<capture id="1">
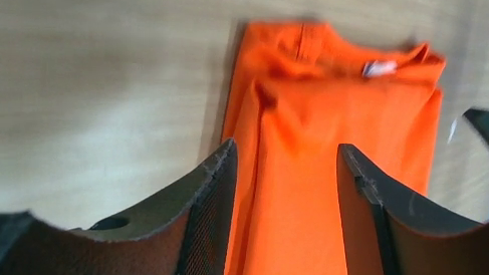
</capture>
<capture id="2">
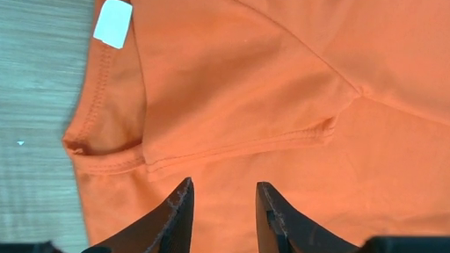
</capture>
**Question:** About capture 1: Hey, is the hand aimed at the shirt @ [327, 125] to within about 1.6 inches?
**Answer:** nope

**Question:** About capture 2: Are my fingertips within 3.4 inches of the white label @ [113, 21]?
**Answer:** nope

